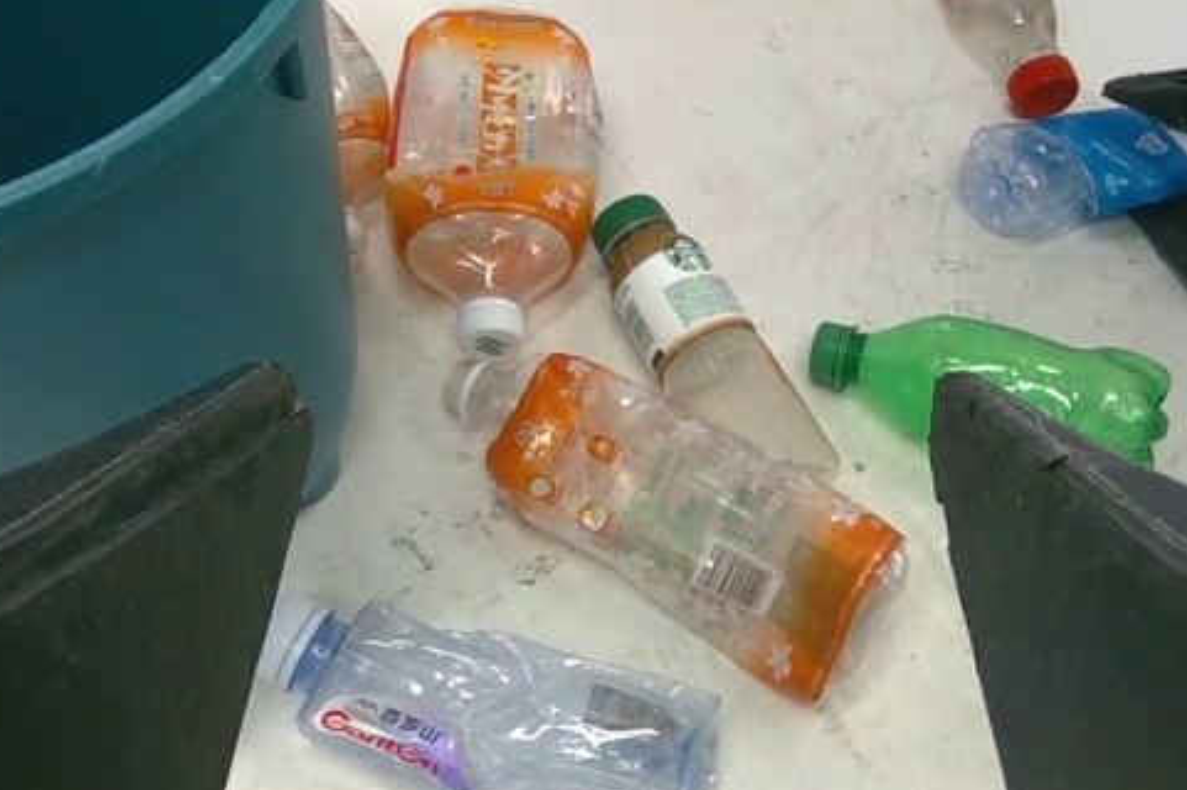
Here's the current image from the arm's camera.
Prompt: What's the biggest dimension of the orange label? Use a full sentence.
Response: In real life, the orange label is about 16.8 centimetres long.

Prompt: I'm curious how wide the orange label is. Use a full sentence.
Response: The width across the orange label works out to 7.7 centimetres.

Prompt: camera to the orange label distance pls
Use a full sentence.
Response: The orange label sits 43.6 centimetres from the camera.

